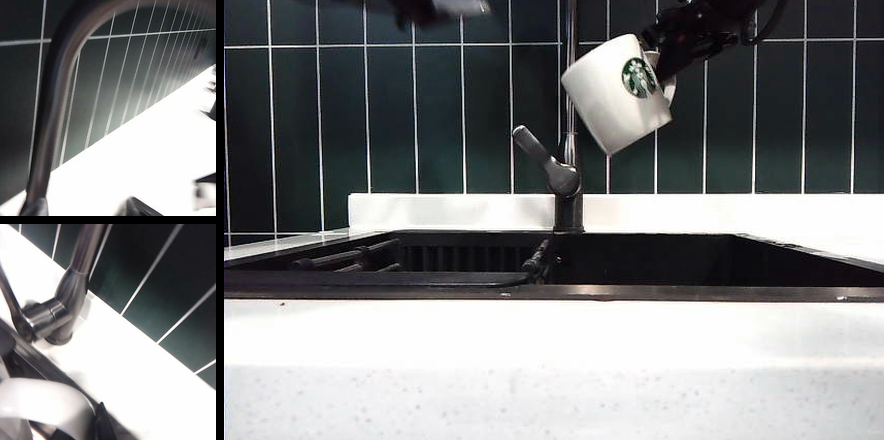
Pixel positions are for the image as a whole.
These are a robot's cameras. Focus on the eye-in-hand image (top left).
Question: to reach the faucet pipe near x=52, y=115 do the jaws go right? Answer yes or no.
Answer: no

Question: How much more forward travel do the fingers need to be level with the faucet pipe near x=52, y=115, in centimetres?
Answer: approx. 12.5 cm

